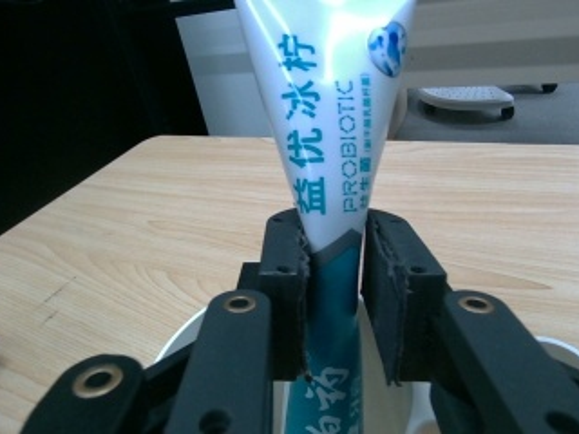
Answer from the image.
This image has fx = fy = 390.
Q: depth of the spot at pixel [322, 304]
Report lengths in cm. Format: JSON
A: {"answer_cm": 9.1}
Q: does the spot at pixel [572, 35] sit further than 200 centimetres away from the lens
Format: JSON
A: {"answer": false}
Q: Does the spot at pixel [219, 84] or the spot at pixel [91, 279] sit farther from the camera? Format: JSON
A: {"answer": "spot at pixel [219, 84]"}
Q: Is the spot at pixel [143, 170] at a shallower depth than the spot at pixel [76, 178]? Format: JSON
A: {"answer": true}
